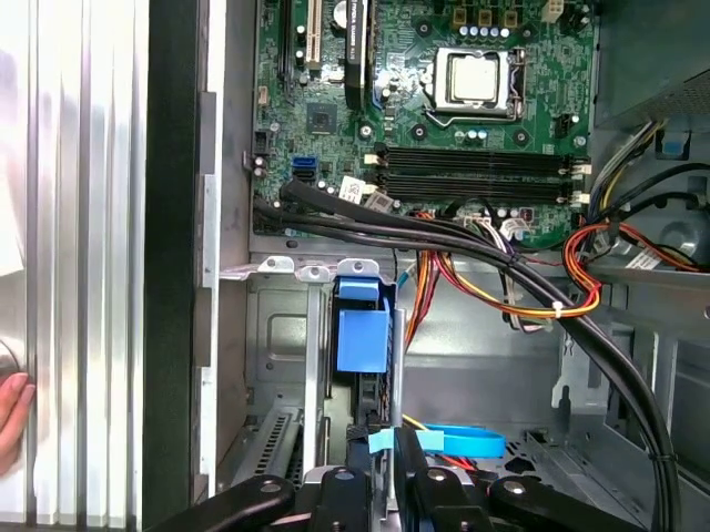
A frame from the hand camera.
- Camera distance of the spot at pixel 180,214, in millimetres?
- About 164 millimetres
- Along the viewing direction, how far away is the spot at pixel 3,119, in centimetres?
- About 33.1 centimetres
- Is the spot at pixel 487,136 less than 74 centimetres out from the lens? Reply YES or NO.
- YES
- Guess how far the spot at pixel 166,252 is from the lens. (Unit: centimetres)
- About 16.5 centimetres
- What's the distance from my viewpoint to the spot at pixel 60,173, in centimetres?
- About 33.4 centimetres
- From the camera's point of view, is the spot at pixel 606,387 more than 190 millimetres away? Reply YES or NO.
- YES
